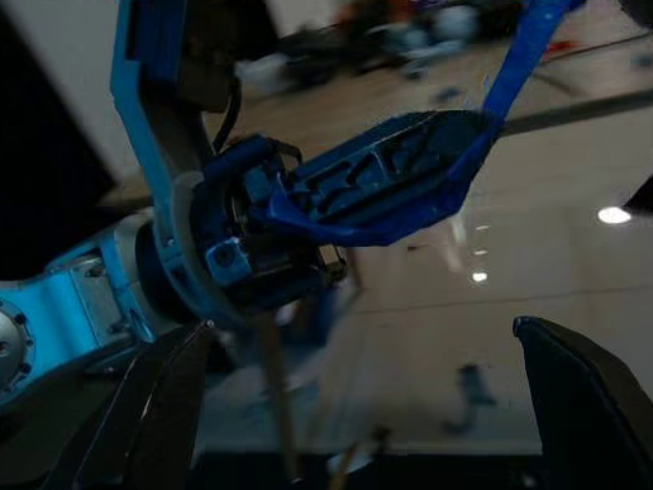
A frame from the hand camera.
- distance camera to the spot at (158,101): 18cm.
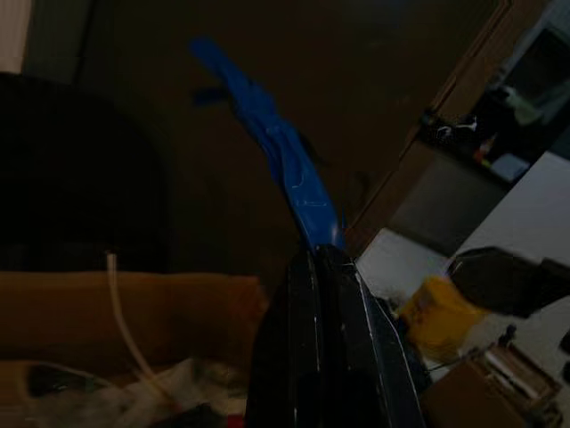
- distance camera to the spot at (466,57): 54cm.
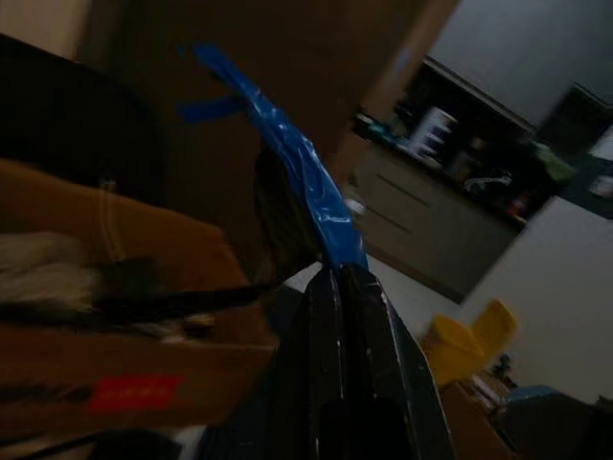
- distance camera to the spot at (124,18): 76cm.
